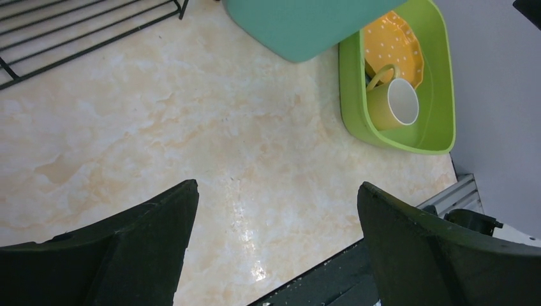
* **lens-to-point at (427, 125) distance (mm):** 620
* **measured depth of the point at (325, 244) (mm):** 467
* **depth reading for the point at (362, 280) (mm):** 490
* **z offset the point at (505, 198) from the point at (346, 198) (mm):** 184
* **the point at (356, 51) depth value (mm):** 471
* **the point at (16, 181) observed depth (mm):** 285
